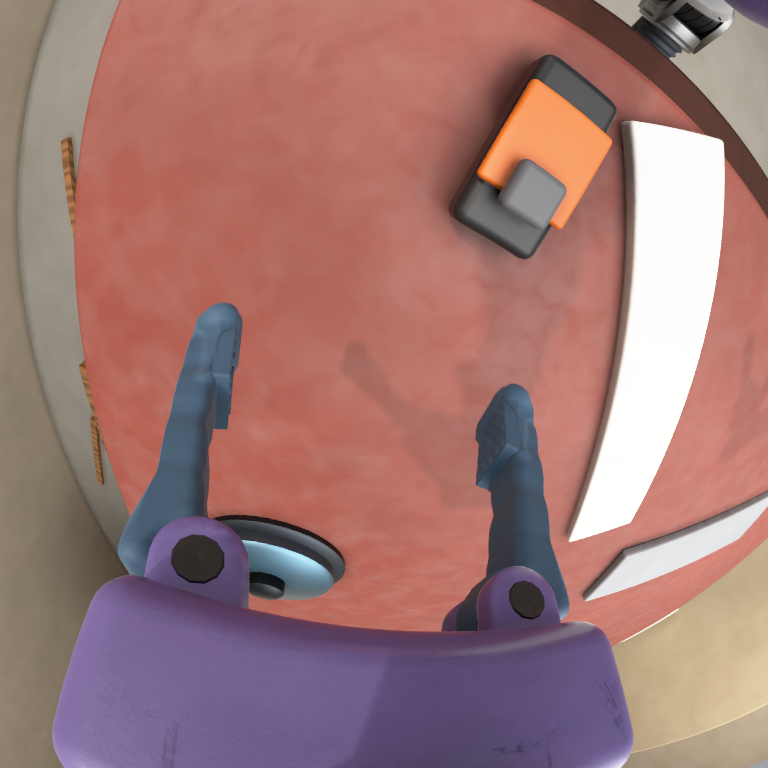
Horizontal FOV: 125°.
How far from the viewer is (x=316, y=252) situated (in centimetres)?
22.1

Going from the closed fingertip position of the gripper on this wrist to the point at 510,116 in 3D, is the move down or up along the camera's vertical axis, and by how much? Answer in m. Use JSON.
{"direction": "up", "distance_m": 0.139}

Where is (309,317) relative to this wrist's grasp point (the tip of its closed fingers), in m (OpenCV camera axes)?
(-0.048, -0.044, 0.112)

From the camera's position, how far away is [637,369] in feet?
0.840

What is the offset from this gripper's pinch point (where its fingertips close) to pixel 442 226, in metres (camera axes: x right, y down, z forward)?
(0.044, -0.099, 0.076)

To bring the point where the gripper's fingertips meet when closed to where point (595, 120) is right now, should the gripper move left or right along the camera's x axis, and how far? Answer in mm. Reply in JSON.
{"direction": "right", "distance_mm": 131}

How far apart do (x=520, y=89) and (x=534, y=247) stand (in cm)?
10.0

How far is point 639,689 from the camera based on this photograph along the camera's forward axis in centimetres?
160.9

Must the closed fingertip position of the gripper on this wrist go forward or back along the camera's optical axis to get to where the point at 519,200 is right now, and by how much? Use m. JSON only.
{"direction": "forward", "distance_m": 0.021}

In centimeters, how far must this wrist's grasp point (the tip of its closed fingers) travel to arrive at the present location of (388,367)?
13.7

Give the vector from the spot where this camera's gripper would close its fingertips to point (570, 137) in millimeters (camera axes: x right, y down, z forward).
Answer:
(110, -133, 7)

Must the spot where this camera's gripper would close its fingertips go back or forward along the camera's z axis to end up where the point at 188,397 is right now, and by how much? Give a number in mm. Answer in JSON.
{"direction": "back", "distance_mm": 55}

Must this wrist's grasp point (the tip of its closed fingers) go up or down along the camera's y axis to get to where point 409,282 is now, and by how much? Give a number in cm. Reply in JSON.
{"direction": "up", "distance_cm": 6.5}

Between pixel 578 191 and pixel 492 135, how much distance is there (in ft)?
0.195

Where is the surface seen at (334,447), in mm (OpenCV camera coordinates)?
(-46, 59, 321)

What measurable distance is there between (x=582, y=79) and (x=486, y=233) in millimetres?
122

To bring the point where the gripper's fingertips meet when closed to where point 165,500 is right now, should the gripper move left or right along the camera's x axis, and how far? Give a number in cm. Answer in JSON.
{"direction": "left", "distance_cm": 3.6}

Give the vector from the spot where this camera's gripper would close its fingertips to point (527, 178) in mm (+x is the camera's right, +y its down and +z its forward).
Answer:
(80, -102, 14)

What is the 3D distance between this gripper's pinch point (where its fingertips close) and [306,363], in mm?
145

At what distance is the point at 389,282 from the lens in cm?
23.4
